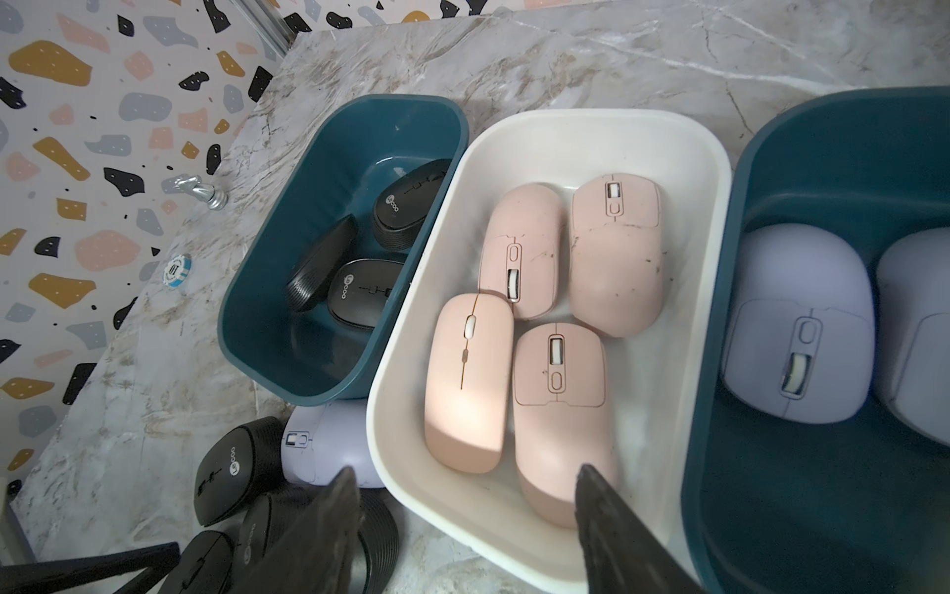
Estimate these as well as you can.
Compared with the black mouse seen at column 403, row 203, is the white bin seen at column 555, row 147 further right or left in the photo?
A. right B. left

A.

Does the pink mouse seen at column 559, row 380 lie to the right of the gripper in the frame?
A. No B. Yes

B.

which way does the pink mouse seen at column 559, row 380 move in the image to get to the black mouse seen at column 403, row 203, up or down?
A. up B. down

A.

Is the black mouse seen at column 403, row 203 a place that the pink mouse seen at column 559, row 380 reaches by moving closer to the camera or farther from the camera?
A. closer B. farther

B.

